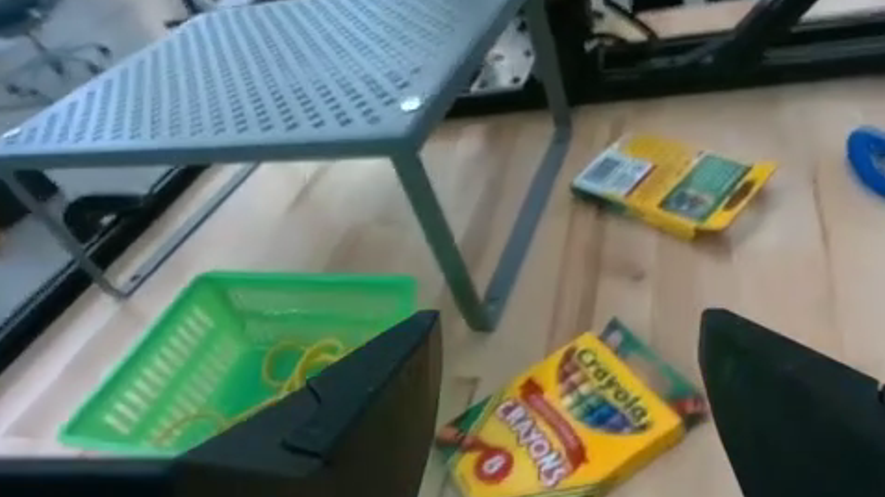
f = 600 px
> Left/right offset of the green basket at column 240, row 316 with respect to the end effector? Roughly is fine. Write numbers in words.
one hundred eighty-one millimetres left
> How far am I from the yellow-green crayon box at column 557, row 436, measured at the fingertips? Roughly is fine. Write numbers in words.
one hundred eighty millimetres
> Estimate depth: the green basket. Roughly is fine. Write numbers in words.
three hundred sixty-five millimetres
